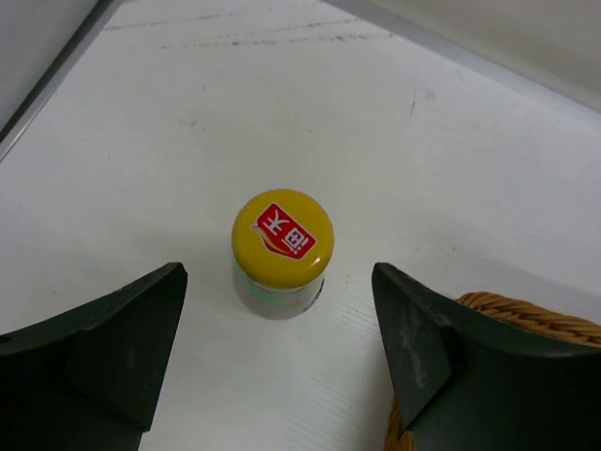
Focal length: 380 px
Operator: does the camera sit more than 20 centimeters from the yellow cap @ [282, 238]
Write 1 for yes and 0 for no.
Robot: 0
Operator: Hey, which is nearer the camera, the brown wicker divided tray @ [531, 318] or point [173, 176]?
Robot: the brown wicker divided tray @ [531, 318]
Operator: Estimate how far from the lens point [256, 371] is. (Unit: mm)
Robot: 287 millimeters
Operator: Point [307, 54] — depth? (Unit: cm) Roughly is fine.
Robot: 36 centimeters
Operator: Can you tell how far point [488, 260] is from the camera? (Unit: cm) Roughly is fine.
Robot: 32 centimeters
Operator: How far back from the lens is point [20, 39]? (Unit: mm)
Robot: 342 millimeters
